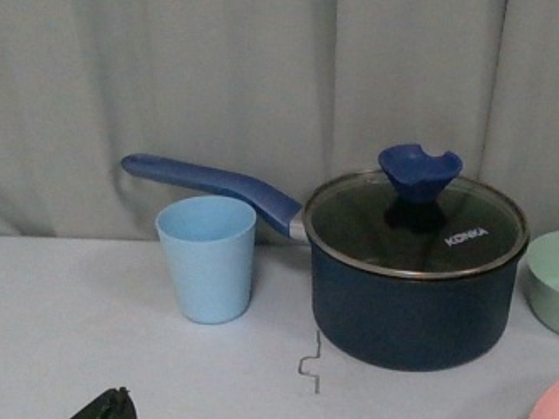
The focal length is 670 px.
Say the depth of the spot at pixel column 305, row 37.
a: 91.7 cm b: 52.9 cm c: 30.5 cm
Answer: b: 52.9 cm
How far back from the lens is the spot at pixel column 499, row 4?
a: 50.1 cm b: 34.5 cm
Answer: a: 50.1 cm
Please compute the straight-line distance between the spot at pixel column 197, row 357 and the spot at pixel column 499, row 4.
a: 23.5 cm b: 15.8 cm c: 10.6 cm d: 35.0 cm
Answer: d: 35.0 cm
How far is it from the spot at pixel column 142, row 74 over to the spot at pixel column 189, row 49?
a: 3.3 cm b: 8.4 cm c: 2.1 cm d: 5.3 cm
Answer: d: 5.3 cm
